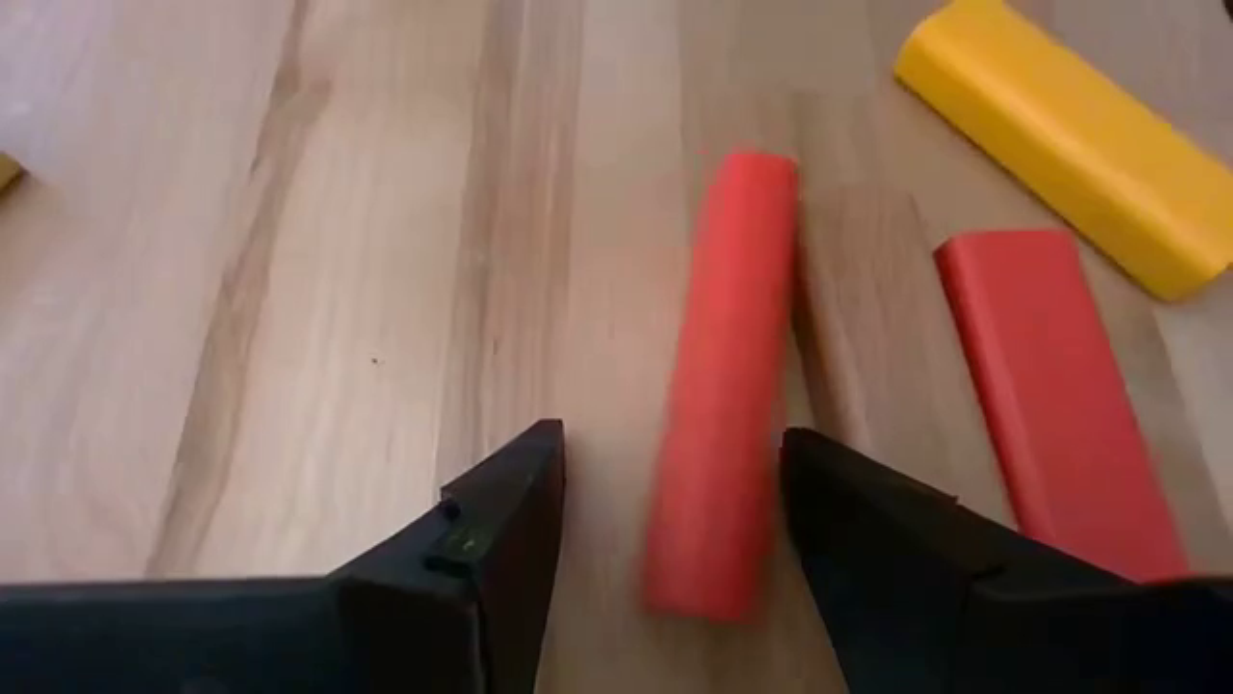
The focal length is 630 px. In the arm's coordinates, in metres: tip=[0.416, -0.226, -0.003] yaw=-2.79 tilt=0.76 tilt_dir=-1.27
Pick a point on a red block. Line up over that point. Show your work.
Red block: at (723, 386)
Going straight down, the gripper lands at: (679, 462)
Error right in the image ≈ 0.007 m
Error up in the image ≈ 0.010 m
Image right, in the arm's axes = (cos(yaw), sin(yaw)) = (cos(-2.79), sin(-2.79)) = (-0.939, -0.344)
Image up, in the arm's axes = (-sin(yaw), cos(yaw)) = (0.344, -0.939)
Move = error right × image right + error up × image up = 0.007 × (-0.939, -0.344) + 0.010 × (0.344, -0.939) = (-0.003, -0.012) m
New position = tip + move = (0.416, -0.226) + (-0.003, -0.012) = (0.413, -0.238) m
Length of the move = √((-0.003)² + (-0.012)²) = 0.012 m
Lined up before the move (within 0.02 m)? 0.012 < 0.02, so yes
